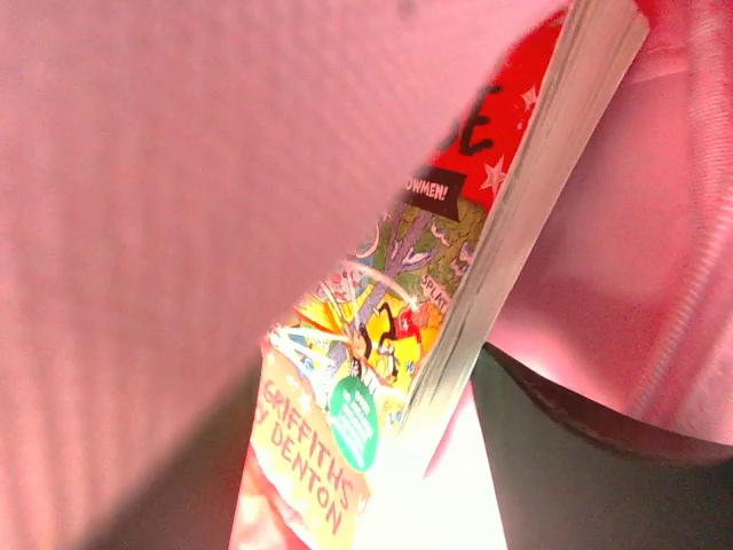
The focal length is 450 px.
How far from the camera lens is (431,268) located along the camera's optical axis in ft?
0.416

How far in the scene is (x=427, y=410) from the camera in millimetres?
141

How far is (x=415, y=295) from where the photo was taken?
0.131 m

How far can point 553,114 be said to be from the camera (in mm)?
112

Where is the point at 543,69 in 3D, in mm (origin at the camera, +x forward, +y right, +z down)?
(110, 42, -52)

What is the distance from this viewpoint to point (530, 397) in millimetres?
93

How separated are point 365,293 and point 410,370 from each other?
0.091 ft

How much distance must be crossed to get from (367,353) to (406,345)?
1.7 cm

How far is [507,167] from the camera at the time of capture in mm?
114

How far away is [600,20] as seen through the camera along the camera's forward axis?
107mm

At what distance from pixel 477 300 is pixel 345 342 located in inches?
1.99

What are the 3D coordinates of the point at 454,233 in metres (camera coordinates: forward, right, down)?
(0.122, 0.023, -0.013)

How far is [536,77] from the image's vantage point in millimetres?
111

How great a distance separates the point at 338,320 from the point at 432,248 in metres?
0.046

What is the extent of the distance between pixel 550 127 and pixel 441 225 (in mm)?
37

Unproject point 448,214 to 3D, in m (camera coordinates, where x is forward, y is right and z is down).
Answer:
(0.123, 0.021, -0.018)

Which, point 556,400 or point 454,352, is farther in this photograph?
point 454,352

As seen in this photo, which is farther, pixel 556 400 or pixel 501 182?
pixel 501 182

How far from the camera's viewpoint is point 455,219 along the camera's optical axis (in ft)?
0.399
